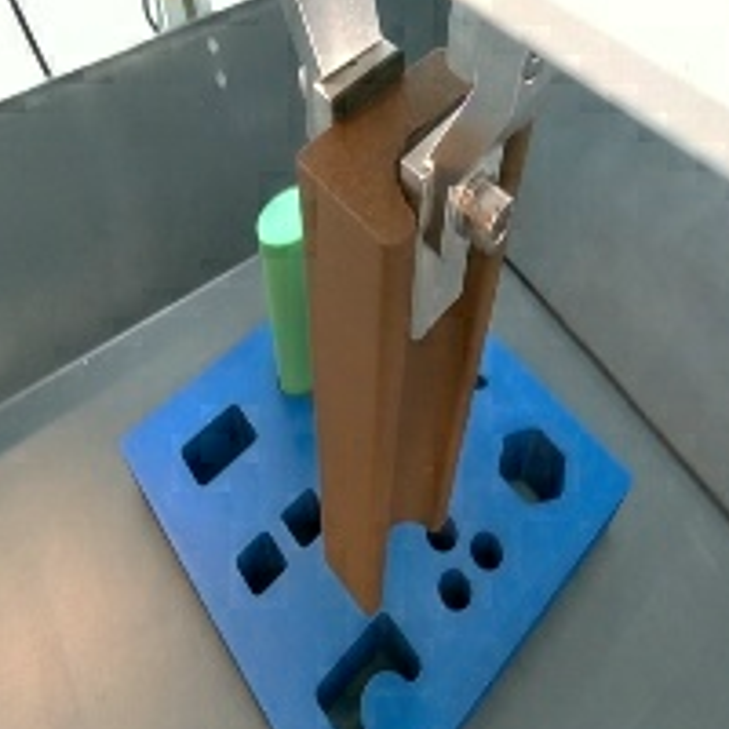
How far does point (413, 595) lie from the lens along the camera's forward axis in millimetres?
312

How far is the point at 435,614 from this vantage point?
0.307 meters

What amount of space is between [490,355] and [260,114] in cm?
23.8

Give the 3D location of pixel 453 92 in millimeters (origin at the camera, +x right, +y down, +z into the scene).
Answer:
(21, -48, 134)

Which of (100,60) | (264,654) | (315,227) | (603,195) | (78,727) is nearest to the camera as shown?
(315,227)

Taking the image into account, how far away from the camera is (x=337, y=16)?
0.124 m

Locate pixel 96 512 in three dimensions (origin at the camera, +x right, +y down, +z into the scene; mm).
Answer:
(-185, 77, 390)

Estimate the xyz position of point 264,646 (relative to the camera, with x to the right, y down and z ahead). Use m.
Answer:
(-0.053, 0.112, 0.298)

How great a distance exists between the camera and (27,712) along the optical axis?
329mm

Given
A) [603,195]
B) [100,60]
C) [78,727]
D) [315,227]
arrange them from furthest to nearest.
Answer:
[603,195], [100,60], [78,727], [315,227]

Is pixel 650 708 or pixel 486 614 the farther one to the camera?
pixel 650 708

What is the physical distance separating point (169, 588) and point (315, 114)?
301 mm

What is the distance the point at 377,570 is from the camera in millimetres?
207

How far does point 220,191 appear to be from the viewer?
0.471 metres

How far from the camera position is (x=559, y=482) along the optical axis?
1.182 ft

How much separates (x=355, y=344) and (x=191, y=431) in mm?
249

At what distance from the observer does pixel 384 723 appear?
28.1 cm

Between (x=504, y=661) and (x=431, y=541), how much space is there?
74 millimetres

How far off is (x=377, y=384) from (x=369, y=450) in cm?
2.3

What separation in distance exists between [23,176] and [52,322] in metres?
0.085

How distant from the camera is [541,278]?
1.570 feet

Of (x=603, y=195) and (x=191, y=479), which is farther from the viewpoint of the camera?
(x=603, y=195)
